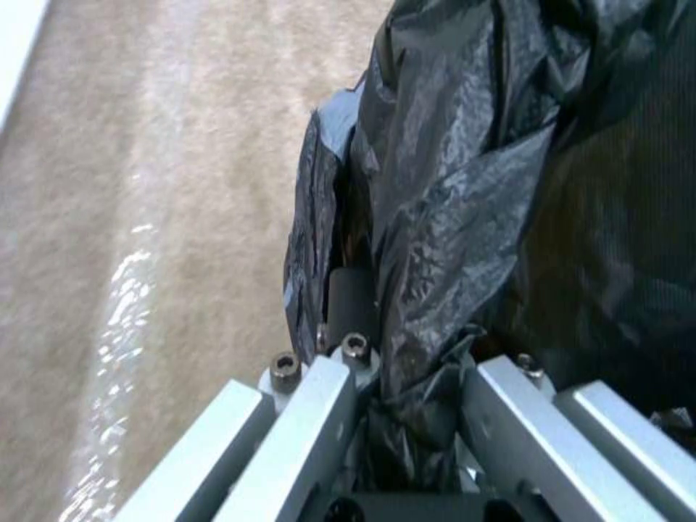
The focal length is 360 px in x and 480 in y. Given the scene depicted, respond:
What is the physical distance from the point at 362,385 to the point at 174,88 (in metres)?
0.53

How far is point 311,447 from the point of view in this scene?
0.233 ft

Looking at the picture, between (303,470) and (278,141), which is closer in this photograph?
(303,470)

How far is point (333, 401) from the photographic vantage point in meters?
0.08

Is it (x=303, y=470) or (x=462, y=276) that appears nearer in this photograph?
(x=303, y=470)

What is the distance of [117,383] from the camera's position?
355mm

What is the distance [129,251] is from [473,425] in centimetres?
42.6

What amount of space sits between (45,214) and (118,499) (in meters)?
0.27

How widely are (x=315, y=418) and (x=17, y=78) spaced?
1.952 ft

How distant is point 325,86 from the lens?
54.7 cm

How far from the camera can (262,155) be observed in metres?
0.48

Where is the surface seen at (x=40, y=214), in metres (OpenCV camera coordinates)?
(-0.358, -0.040, 0.407)

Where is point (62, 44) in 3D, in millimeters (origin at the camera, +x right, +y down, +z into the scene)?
(-411, -234, 505)

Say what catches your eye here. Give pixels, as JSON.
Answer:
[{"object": "crinkly black bag", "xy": [465, 181]}]

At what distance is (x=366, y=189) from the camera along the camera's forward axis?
11.9 centimetres

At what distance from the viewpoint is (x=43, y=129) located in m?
0.45

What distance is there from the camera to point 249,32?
0.57 meters

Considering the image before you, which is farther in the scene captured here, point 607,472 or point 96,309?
point 96,309
